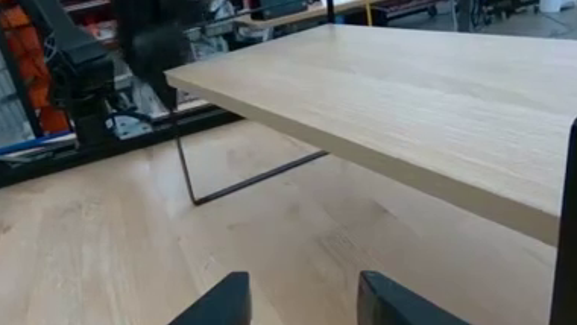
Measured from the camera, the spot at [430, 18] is 3.689 metres away.
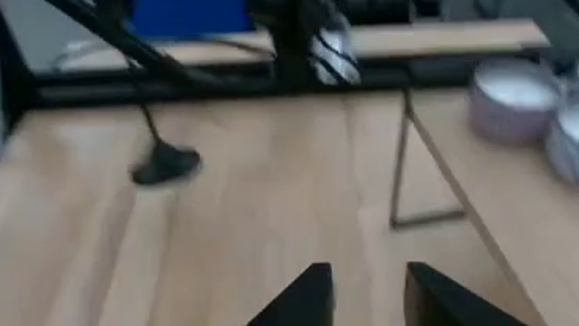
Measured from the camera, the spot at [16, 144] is 0.656 metres away.
